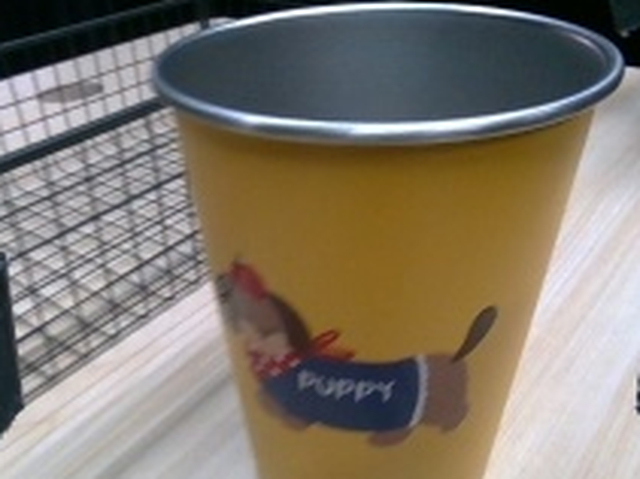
Q1. What is the distance between the camera and the yellow cup at <383, 280>?
A: 17.5 cm
B: 10.8 cm
C: 28.4 cm
D: 6.7 cm
A1. B

Q2. Given pixel <183, 319> and pixel <468, 59>, return the one farther from the camera.
A: pixel <183, 319>
B: pixel <468, 59>
A2. A

Q3. For this image, determine the depth of pixel <444, 228>.
A: 6.9 cm
B: 10.3 cm
A3. B

Q4. How far does pixel <535, 386> lie from the point of view of this shot?
A: 10.4 cm
B: 14.8 cm
C: 20.8 cm
D: 29.4 cm
A4. C

Q5. Is pixel <353, 374> or pixel <31, 374> the nearer one?
A: pixel <353, 374>
B: pixel <31, 374>
A5. A

Q6. Work out how far pixel <204, 137> is from the camera's viewpoint.
A: 5.7 cm
B: 10.7 cm
A6. B

